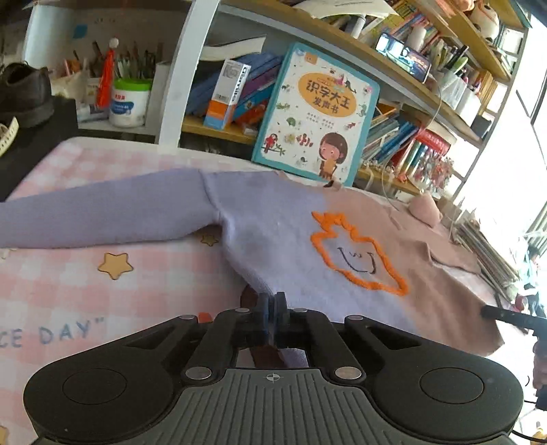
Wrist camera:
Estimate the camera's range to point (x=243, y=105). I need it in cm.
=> 50.2 cm
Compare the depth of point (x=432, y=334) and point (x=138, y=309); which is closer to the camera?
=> point (x=138, y=309)
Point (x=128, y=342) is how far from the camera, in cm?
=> 7.0 cm
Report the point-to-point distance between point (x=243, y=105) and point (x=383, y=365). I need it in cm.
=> 55.4 cm
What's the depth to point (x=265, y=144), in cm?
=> 48.4 cm
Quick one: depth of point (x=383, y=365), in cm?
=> 6.1 cm
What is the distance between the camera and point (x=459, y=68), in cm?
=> 42.2 cm
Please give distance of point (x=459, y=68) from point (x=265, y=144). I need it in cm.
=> 56.5 cm
